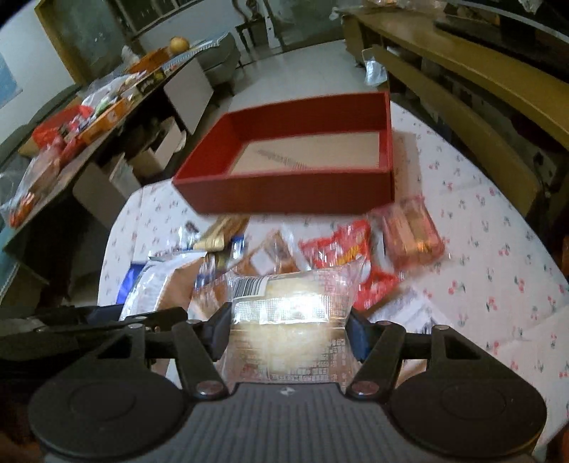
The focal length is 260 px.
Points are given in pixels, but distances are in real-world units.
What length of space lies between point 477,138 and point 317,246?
0.969 feet

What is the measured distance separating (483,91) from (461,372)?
45.7 centimetres

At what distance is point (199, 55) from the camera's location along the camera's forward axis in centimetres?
125.8

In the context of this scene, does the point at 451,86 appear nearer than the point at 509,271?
No

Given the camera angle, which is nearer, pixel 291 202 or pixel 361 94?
pixel 291 202

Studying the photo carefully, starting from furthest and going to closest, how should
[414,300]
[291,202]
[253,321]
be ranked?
[291,202], [414,300], [253,321]

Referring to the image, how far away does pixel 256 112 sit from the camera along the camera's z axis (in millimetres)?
409

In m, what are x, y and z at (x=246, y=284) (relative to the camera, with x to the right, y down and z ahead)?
(-0.022, 0.019, 0.139)

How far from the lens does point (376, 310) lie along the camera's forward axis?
8.88 inches

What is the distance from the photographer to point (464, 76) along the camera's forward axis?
25.1cm

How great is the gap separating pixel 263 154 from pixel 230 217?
142mm

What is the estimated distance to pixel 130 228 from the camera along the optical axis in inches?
16.57

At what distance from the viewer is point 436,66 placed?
0.370m

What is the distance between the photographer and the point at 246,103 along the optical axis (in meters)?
1.396

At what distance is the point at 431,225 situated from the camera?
0.238 m

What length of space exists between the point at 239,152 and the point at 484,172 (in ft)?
1.365

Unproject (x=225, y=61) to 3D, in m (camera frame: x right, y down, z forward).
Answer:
(-0.408, -1.201, 1.374)

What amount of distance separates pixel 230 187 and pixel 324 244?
0.432ft

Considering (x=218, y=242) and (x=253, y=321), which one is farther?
(x=218, y=242)

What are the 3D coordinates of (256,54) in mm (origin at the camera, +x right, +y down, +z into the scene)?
(-357, -2151, 2368)

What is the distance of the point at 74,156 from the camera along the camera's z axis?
0.603 m

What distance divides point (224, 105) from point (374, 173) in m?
1.596

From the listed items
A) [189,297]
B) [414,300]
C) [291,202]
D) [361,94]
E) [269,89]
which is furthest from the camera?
[269,89]
